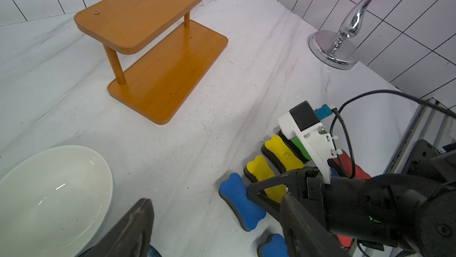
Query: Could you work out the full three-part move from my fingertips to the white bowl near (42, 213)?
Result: To get to the white bowl: 220mm left, 134mm down and 83mm forward.
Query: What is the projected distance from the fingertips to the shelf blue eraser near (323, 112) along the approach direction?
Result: Around 130mm forward.
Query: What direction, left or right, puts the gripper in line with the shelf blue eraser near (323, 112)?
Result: From what I can see, right.
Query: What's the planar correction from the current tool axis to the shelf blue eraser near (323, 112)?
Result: The in-plane displacement from the gripper axis to the shelf blue eraser near (323, 112) amounts to 139mm right and 22mm down.
